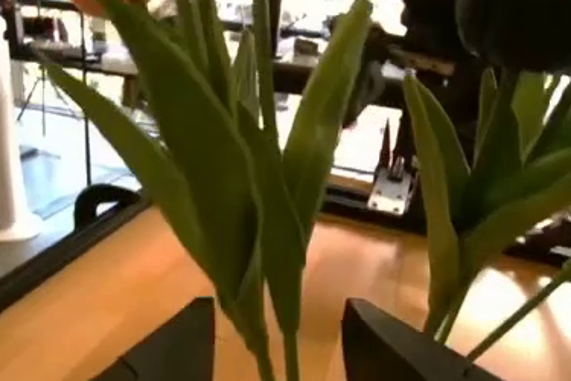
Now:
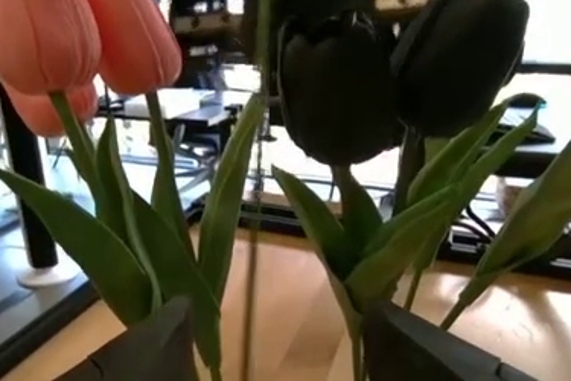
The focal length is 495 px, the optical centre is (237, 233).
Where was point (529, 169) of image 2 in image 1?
hidden
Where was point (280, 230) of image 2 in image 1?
hidden
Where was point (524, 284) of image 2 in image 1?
[522, 269]
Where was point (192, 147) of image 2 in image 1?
hidden
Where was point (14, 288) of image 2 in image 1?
out of view
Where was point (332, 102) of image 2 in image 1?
moved
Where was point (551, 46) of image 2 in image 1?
hidden
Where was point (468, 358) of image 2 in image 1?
on the gripper
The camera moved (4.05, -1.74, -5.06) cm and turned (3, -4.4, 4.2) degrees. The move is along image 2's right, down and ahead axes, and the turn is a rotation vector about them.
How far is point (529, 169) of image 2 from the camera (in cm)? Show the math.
Same point in image 1: hidden, so can't triangulate
Depth ≈ 103.5 cm
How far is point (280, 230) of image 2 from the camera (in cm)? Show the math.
Same point in image 1: hidden, so can't triangulate
Depth ≈ 83.0 cm
